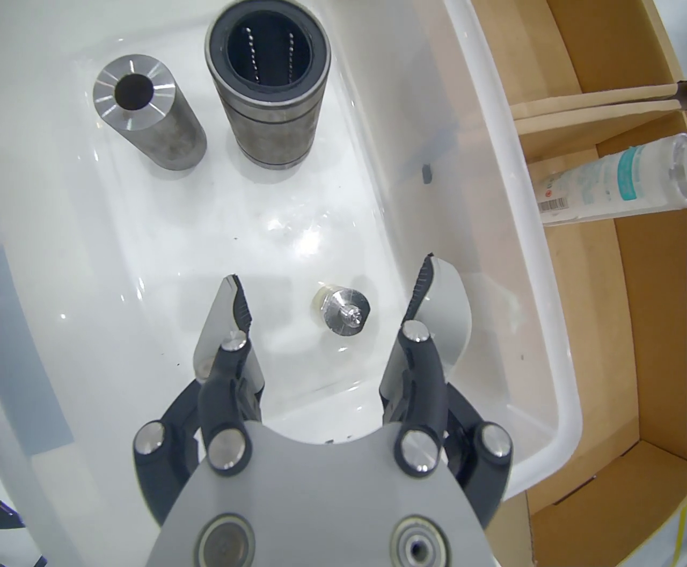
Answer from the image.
Input: Who is nearer to the camera, the ribbed sleeve at column 269, row 91 or point column 324, row 383?
(a) the ribbed sleeve at column 269, row 91 (b) point column 324, row 383
Output: a
Input: Who is nearer to the camera, point column 525, row 406 or point column 168, row 304?
(a) point column 525, row 406 (b) point column 168, row 304
Output: a
Input: Who is nearer to the camera, point column 519, row 328 or point column 267, row 324?
(a) point column 519, row 328 (b) point column 267, row 324
Output: a
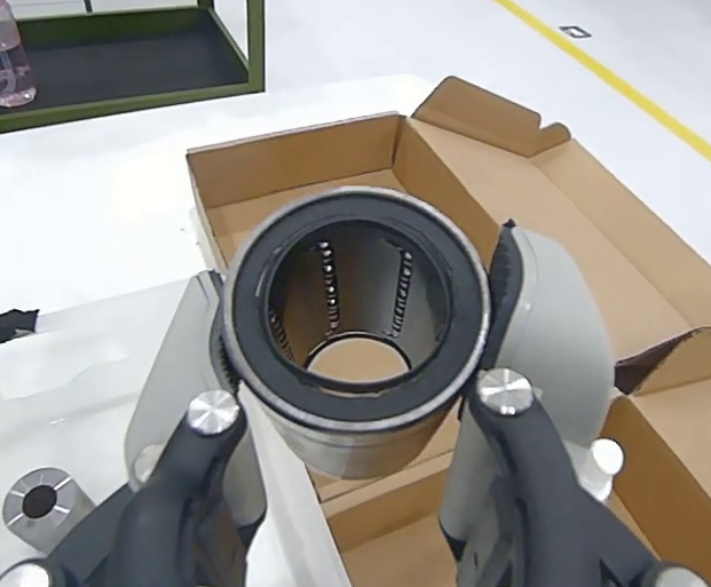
Input: Who is nearer to the camera, point column 495, row 335 or point column 372, row 7?
(a) point column 495, row 335 (b) point column 372, row 7
Output: a
Input: Who is nearer to the camera, point column 499, row 467 or point column 60, row 382?
(a) point column 499, row 467 (b) point column 60, row 382
Output: a
Input: Who is nearer to the camera, point column 208, row 50 or point column 328, row 30?
(a) point column 328, row 30 (b) point column 208, row 50
Output: b
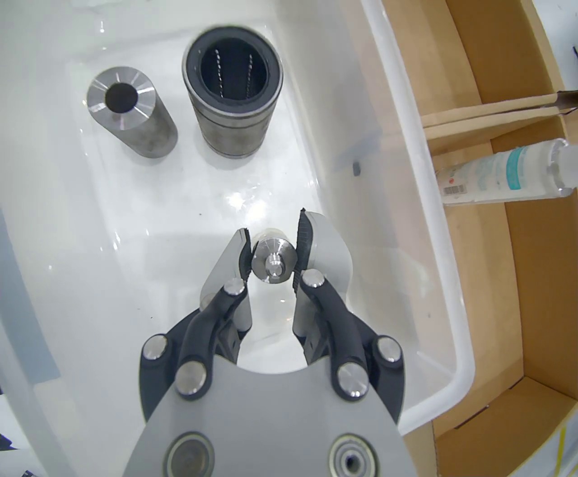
Input: Who is nearer to the camera, point column 410, row 26 or the bin at column 434, row 252?
(a) the bin at column 434, row 252 (b) point column 410, row 26
Output: a
Input: Who is nearer to the camera, point column 101, row 81 or the bottle at column 496, row 173?
(a) the bottle at column 496, row 173 (b) point column 101, row 81
Output: b
Input: Who is nearer to the camera, point column 167, row 44 or point column 365, row 102?
(a) point column 365, row 102 (b) point column 167, row 44
Output: a
